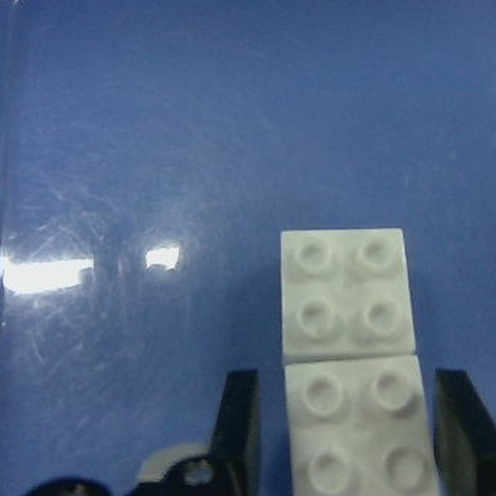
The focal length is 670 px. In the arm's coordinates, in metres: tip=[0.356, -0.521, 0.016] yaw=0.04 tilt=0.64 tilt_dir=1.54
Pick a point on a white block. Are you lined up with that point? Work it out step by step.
White block: at (356, 413)
Spot straight below the gripper: (348, 414)
Error right in the picture ≈ 0.002 m
Error up in the picture ≈ 0.000 m
Picture right, in the arm's axes = (cos(yaw), sin(yaw)) = (cos(0.04), sin(0.04)) = (0.999, 0.040)
Picture up, in the arm's axes = (-sin(yaw), cos(yaw)) = (-0.040, 0.999)
Move = error right · picture right + error up · picture up = 0.002 · (0.999, 0.040) + 0.000 · (-0.040, 0.999) = (0.002, 0.000) m
Target = tip + move = (0.356, -0.521) + (0.002, 0.000) = (0.358, -0.521) m
Distance to move = √(0.002² + 0.000²) = 0.002 m
Lined up (within 0.02 m)? 0.002 < 0.02, so yes
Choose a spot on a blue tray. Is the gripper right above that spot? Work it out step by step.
Blue tray: at (477, 45)
Spot straight below the gripper: (348, 414)
Error right in the picture ≈ 0.053 m
Error up in the picture ≈ 0.122 m
Picture right, in the arm's axes = (cos(yaw), sin(yaw)) = (cos(0.04), sin(0.04)) = (0.999, 0.040)
Picture up, in the arm's axes = (-sin(yaw), cos(yaw)) = (-0.040, 0.999)
Move = error right · picture right + error up · picture up = 0.053 · (0.999, 0.040) + 0.122 · (-0.040, 0.999) = (0.048, 0.124) m
Target = tip + move = (0.356, -0.521) + (0.048, 0.124) = (0.404, -0.397) m
Distance to move = √(0.048² + 0.124²) = 0.133 m
Lined up (within 0.02 m)? 0.133 ≥ 0.02, so no
